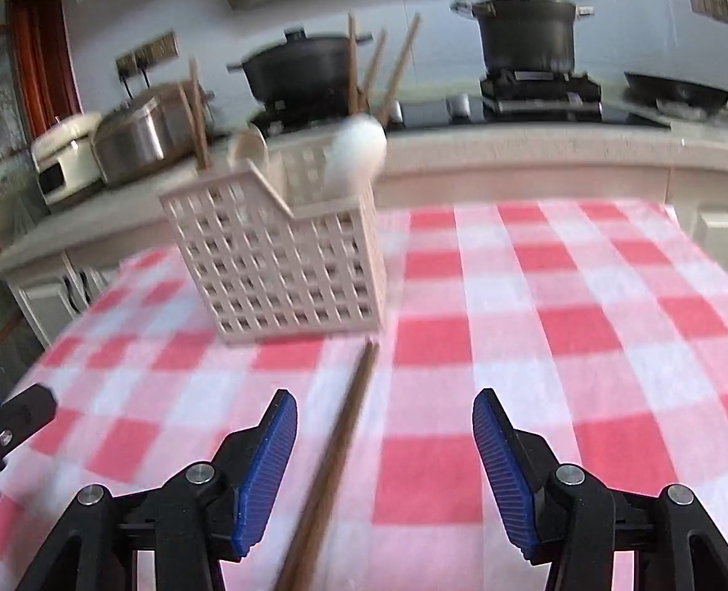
[request] How far apart are the point at (467, 294) and the point at (193, 4) in real space, point to point, in cm?
[reply] 117.4 centimeters
[request] Can you tell how far the point at (193, 4) is from the camera, in cm?
[reply] 83.9 centimeters
[request] How far is the point at (467, 294) from where the picture was taken, in cm?
[reply] 32.7 centimeters
[request] Quick one: depth of the point at (445, 355), in cm?
[reply] 26.9 centimeters
